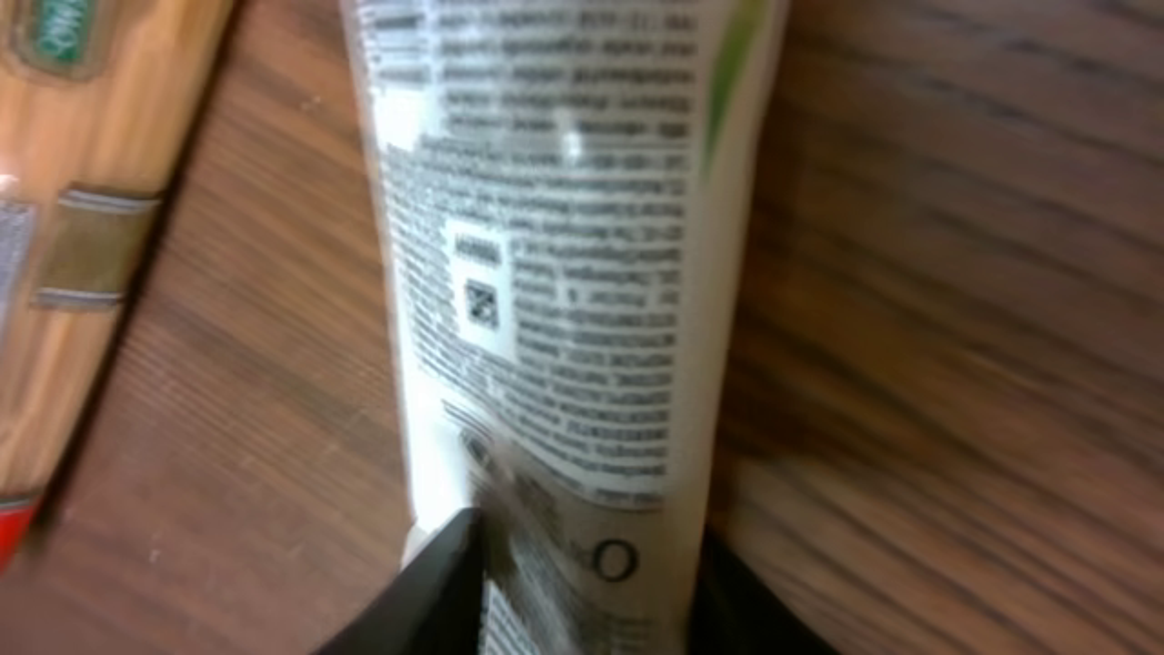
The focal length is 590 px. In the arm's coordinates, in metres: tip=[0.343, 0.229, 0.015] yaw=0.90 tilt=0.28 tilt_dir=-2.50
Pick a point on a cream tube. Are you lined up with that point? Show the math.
Cream tube: pixel (571, 221)
Where the gripper would land: (575, 541)
Gap right in the picture ~ 0.002 m
Gap up in the picture ~ 0.052 m
Picture right, in the arm's axes = (cos(yaw), sin(yaw)) = (cos(0.90), sin(0.90)) = (0.622, 0.783)
Picture up, in the arm's axes = (-sin(yaw), cos(yaw)) = (-0.783, 0.622)
Move = gap right * picture right + gap up * picture up = 0.002 * (0.622, 0.783) + 0.052 * (-0.783, 0.622) = (-0.039, 0.034) m
Target = tip + move = (0.343, 0.229) + (-0.039, 0.034) = (0.304, 0.263) m
Distance to move = sqrt((-0.039)**2 + 0.034**2) = 0.052 m
Lined up (within 0.02 m)? 0.052 >= 0.02, so no
